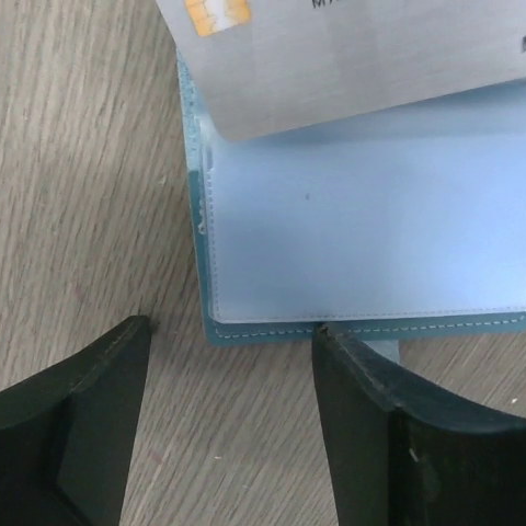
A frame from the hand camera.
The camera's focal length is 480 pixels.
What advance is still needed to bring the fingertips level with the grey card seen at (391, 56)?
Roughly 2.1 centimeters ahead of the tips.
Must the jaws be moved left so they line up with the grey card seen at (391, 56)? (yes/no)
no
